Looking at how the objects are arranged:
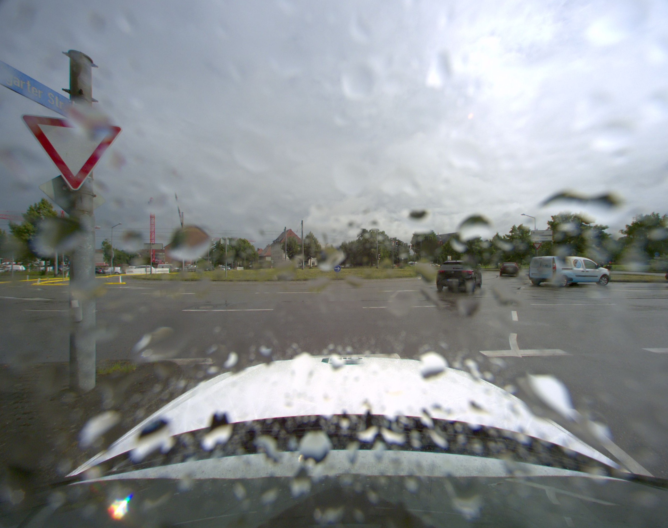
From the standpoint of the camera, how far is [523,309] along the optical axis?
25.6ft

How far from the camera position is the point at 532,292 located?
12089 millimetres

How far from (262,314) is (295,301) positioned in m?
2.43

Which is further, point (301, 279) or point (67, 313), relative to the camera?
point (301, 279)

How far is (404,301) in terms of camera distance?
9.36 m

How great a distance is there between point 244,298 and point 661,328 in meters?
12.3

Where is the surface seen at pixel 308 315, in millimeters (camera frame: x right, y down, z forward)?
(-874, 1498, 7175)

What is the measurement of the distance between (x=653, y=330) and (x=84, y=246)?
78574 millimetres

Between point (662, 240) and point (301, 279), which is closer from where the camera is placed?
point (301, 279)

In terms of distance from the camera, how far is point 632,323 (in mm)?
6022

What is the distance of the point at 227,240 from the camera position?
2029 cm

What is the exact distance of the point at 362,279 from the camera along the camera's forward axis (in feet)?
62.9

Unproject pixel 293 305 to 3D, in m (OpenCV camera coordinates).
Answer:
(-1.59, 1.50, 8.88)

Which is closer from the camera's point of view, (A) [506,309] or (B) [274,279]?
(A) [506,309]

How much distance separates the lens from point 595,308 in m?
7.81

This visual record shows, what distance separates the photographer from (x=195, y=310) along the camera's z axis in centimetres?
791

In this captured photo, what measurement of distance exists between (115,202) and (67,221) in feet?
241

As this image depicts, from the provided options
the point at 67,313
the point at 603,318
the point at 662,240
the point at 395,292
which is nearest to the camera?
the point at 603,318

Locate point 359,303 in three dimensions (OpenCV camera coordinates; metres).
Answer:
(0.74, 1.44, 8.85)

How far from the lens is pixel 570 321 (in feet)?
21.1

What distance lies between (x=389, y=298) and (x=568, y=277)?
12261 mm

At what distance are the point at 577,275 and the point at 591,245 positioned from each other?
105 feet

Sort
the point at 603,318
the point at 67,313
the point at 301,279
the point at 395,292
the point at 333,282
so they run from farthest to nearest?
the point at 301,279
the point at 333,282
the point at 395,292
the point at 67,313
the point at 603,318
